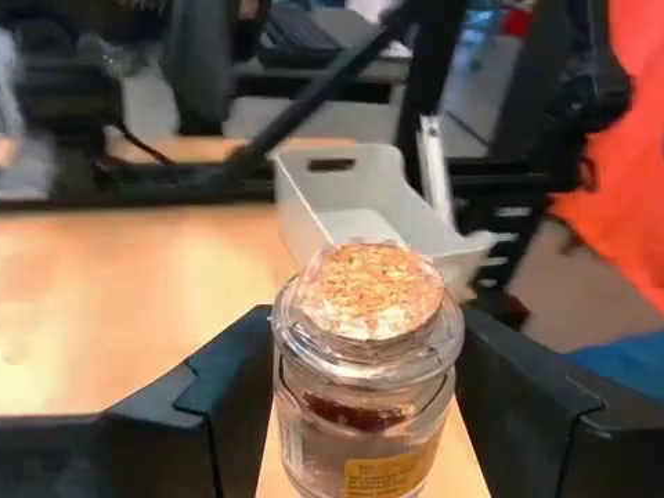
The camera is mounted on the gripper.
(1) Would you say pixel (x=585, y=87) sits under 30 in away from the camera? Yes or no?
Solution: yes
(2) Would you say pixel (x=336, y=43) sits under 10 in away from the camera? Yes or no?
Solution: no
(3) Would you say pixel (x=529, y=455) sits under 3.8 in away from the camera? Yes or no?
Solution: yes
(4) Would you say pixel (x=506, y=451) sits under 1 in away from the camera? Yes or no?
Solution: no
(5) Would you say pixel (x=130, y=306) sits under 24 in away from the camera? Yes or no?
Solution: yes
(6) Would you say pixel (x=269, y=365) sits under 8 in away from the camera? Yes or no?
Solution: yes
